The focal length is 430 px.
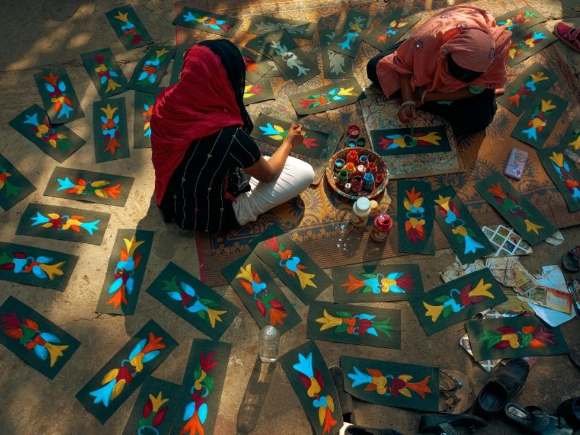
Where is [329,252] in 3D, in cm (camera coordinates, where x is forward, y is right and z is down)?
(314, 29, 26)

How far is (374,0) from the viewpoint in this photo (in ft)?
14.5

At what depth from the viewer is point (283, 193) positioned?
3.09 meters

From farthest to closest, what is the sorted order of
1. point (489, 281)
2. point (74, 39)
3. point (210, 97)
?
point (74, 39)
point (489, 281)
point (210, 97)

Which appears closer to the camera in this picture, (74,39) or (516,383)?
(516,383)

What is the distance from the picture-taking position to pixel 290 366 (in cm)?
274

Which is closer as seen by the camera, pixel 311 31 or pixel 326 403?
pixel 326 403

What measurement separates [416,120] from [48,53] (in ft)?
11.4

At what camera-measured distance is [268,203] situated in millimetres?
3102

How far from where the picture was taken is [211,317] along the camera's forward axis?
2.90m

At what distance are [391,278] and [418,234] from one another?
419 millimetres

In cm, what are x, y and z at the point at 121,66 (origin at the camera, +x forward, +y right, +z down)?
(404, -156, -141)

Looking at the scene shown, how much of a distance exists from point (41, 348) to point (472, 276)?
2928 millimetres

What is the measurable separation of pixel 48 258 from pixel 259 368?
170 centimetres

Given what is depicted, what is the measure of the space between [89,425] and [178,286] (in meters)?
0.96

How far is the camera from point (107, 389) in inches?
105

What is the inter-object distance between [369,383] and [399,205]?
1.34m

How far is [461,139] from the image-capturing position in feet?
11.8

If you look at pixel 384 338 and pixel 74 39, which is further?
pixel 74 39

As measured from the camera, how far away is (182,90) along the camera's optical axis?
235cm

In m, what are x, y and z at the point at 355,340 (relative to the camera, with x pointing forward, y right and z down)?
(2.83, 0.43, 0.81)

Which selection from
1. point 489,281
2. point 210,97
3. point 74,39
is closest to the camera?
point 210,97

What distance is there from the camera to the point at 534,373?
8.96 feet
